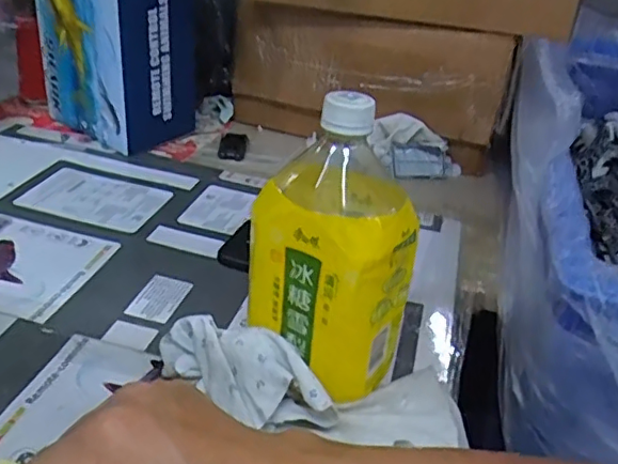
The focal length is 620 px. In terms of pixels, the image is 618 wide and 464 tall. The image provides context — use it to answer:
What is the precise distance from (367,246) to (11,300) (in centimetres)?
30.0

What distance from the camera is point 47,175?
0.666 m

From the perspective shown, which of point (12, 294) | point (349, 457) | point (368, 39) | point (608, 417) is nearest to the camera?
point (349, 457)

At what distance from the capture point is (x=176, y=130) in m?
0.767

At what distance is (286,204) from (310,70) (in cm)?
45.5

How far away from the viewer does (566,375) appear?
1.464ft

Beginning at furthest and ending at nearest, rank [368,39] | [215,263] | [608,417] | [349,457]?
[368,39], [215,263], [608,417], [349,457]

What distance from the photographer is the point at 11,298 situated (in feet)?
1.605

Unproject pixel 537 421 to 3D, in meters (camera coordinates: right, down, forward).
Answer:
(0.176, 0.146, 0.480)

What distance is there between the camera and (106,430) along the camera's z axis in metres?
0.302

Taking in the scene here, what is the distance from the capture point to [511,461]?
346 mm

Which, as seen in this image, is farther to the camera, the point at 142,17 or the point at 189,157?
the point at 189,157

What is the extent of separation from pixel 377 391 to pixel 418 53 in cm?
44.8

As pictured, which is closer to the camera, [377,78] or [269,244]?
[269,244]

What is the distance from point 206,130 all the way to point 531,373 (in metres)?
0.517

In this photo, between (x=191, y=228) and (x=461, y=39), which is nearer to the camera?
(x=191, y=228)

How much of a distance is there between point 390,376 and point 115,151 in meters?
0.443

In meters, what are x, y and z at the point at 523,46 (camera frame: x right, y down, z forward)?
(0.254, -0.219, 0.738)

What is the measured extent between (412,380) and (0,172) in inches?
19.35

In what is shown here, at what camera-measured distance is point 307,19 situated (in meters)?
0.749

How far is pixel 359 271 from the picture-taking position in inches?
14.12

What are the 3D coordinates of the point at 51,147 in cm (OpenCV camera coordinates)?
(-30.0, -9.9, 72.7)

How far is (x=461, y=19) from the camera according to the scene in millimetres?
714
